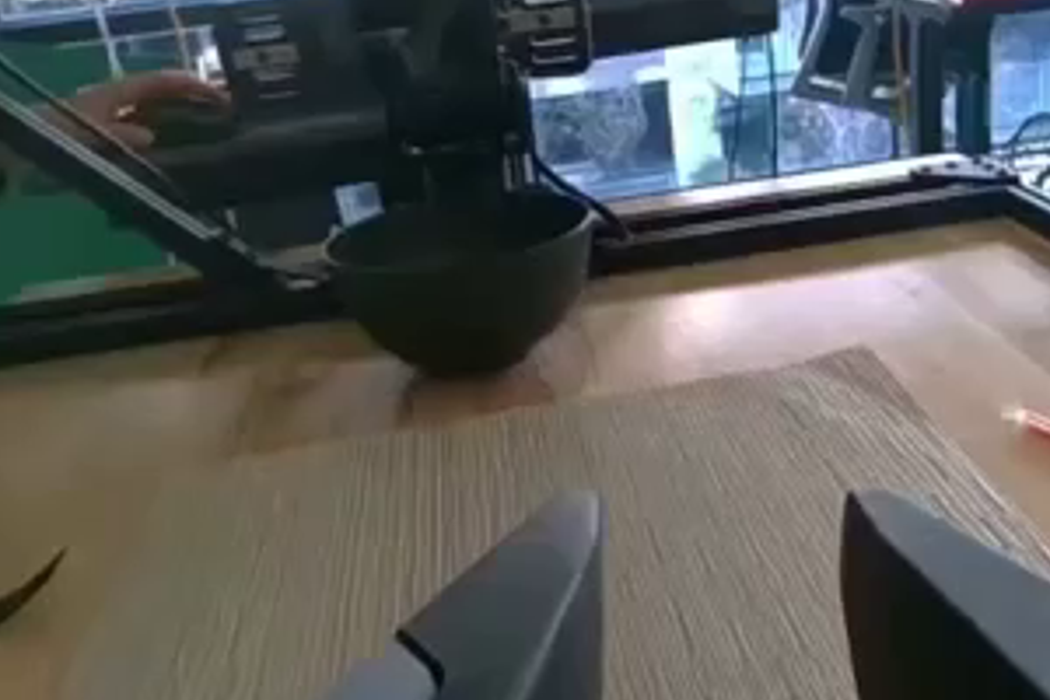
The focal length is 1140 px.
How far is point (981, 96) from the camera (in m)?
2.85
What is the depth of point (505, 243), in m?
0.73
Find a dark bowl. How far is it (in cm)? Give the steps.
Pixel: (456, 278)
Edges: (343, 304), (586, 272)
Apparent size = sqrt((586 - 343)^2 + (304 - 272)^2) = 245 px
Physical size: about 13.0 cm
Distance = focal length * physical size / apparent size = 1140 * 13.0 / 245 = 60.5 cm
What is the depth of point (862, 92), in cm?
295.2
